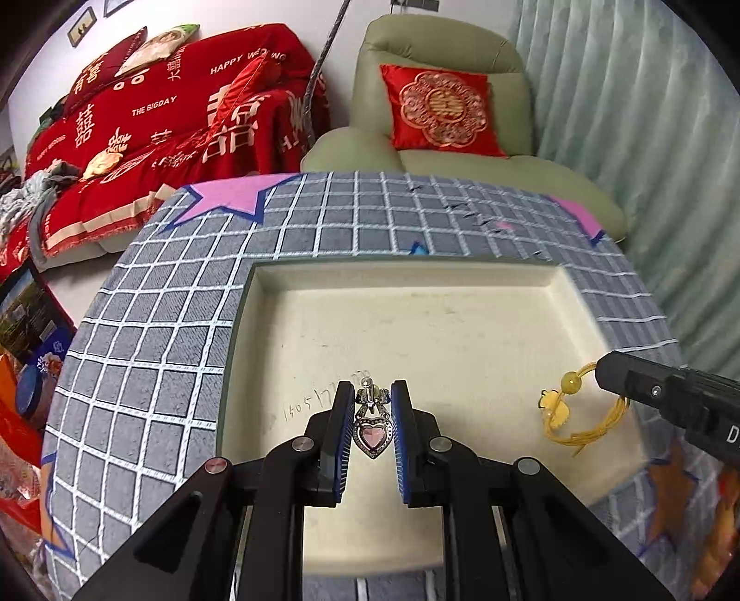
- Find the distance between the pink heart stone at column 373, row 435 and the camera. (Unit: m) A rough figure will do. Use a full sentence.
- From the viewpoint of this photo, the pink heart stone at column 373, row 435 is 0.12 metres away.
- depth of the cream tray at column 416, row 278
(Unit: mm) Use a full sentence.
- The range from the camera to the cream tray at column 416, row 278 is 240 millimetres.
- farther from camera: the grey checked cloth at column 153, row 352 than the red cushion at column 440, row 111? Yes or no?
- No.
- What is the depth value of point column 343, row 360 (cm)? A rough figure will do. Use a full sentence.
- Point column 343, row 360 appears at a camera distance of 20 centimetres.
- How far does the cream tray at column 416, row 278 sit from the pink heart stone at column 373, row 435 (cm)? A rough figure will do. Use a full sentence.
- The distance from the pink heart stone at column 373, row 435 to the cream tray at column 416, row 278 is 15 centimetres.
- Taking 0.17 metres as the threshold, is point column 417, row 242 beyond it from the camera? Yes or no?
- Yes.
